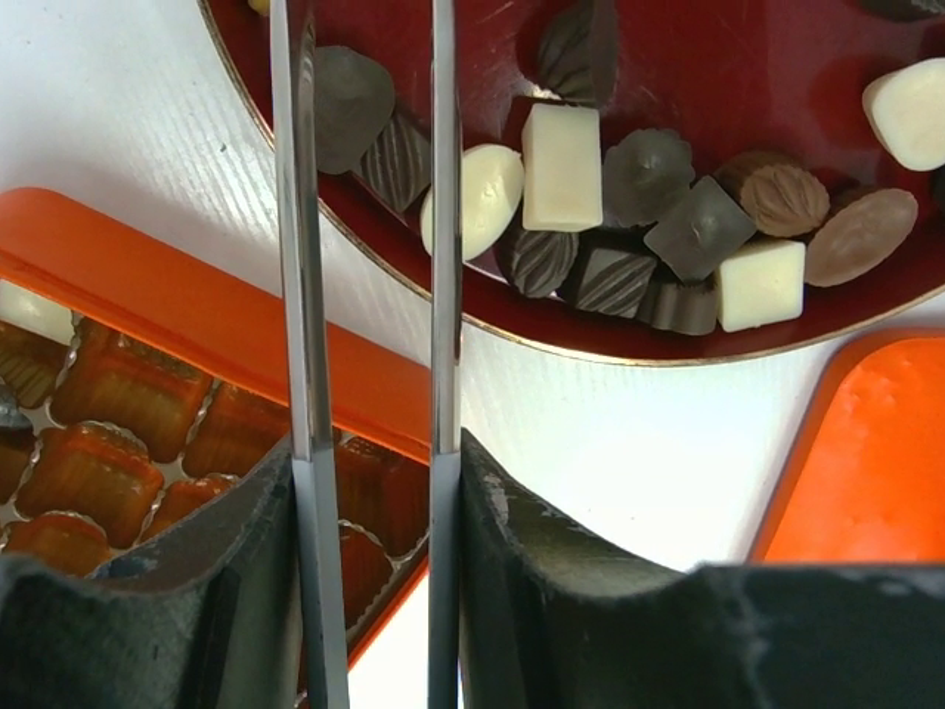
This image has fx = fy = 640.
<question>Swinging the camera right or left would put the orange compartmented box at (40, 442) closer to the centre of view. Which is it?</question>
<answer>left</answer>
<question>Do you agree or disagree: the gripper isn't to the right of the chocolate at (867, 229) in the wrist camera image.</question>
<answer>agree</answer>
